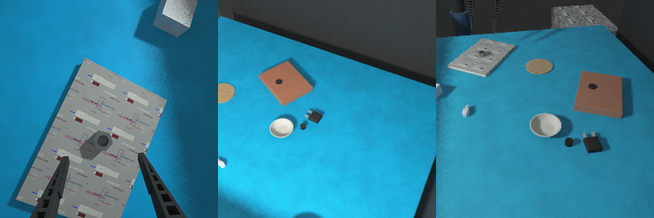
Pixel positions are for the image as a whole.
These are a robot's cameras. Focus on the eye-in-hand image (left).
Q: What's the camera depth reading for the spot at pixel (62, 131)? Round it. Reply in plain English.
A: The range from the camera to the spot at pixel (62, 131) is 21 cm.
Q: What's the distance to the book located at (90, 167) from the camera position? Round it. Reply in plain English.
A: The book located at (90, 167) lies at roughly 22 cm from the camera.
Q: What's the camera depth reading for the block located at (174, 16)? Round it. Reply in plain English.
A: The estimated depth of the block located at (174, 16) from the camera is 24 cm.
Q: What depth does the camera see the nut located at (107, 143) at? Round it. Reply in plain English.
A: The nut located at (107, 143) is at a depth of 22 cm.
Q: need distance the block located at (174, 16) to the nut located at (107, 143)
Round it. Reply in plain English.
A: The distance from the block located at (174, 16) to the nut located at (107, 143) is 22 cm.
